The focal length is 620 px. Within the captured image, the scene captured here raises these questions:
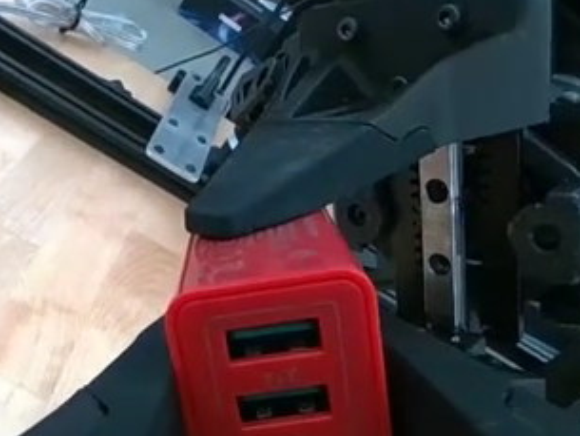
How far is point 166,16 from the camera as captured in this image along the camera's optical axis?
2764 mm

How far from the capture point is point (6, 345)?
0.318m

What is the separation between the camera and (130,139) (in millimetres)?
497

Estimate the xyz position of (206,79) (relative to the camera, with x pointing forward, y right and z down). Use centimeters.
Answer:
(63.2, -8.8, -14.3)

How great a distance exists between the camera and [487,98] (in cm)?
12.9

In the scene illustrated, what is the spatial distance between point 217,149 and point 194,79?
115 mm

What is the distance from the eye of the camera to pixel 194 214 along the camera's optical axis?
0.101 m

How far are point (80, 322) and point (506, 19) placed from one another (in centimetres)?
30.4

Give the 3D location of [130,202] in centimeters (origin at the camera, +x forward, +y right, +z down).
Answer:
(46.7, -12.4, -1.2)

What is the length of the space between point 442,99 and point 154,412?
0.087 m

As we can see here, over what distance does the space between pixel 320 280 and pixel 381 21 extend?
0.276 ft

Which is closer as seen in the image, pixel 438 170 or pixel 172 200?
pixel 438 170

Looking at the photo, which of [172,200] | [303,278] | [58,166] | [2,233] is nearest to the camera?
[303,278]

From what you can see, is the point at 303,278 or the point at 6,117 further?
the point at 6,117

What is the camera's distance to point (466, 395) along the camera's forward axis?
0.248ft

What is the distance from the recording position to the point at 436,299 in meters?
0.167

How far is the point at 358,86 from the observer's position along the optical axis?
0.148 m

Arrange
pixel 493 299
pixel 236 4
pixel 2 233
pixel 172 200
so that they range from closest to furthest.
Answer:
1. pixel 493 299
2. pixel 2 233
3. pixel 172 200
4. pixel 236 4

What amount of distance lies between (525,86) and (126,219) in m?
0.363

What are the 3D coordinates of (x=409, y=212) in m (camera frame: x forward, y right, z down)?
(0.166, 0.031, -0.001)

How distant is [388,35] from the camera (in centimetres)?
14.3

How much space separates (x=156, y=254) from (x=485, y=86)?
349 millimetres

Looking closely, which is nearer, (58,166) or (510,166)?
(510,166)
